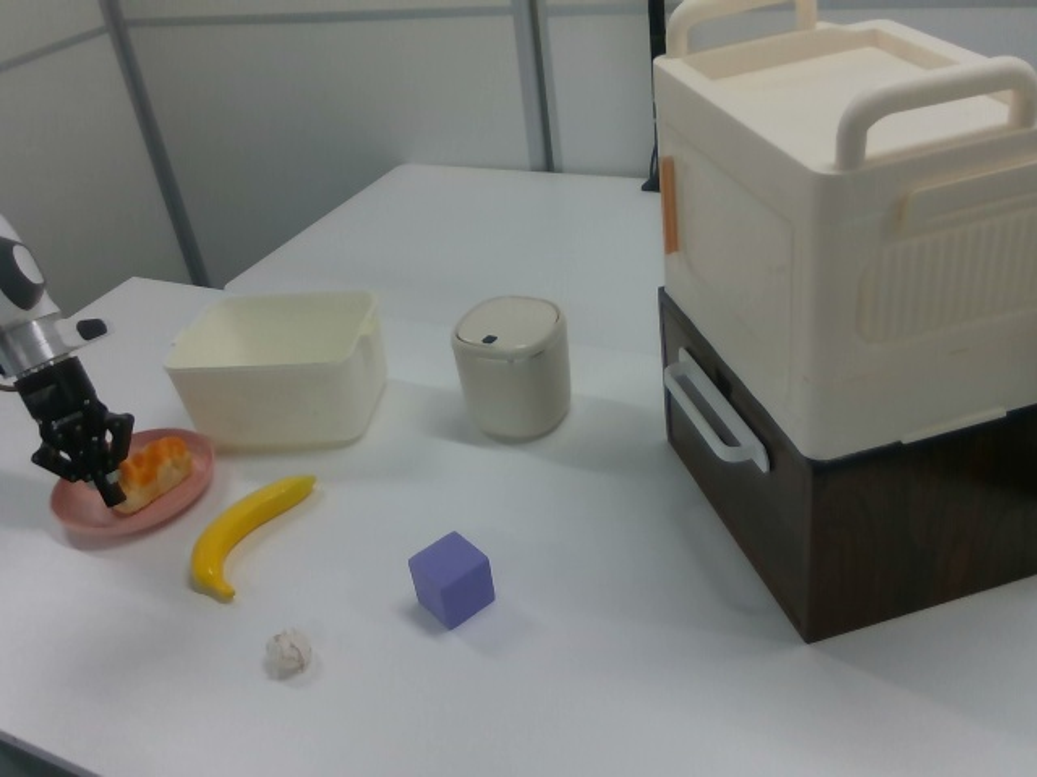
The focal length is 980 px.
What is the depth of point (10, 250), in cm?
102.4
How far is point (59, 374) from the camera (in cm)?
111.4
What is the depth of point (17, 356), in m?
1.09
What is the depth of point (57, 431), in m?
1.14
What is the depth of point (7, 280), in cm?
100.9
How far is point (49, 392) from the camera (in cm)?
110.8
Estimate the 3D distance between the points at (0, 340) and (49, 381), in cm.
6.6
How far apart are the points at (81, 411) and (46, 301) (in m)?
0.13
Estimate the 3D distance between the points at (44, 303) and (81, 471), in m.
0.20
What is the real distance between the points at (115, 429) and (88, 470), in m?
0.06
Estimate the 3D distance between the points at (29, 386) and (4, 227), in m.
0.18
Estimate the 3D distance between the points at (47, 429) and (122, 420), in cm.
9.1
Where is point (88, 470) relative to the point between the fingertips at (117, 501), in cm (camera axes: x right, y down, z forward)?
-2.6, -3.8, -2.0
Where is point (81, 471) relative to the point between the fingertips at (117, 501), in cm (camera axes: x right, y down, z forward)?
-3.4, -3.6, -1.9
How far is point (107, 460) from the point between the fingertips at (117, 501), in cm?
5.6
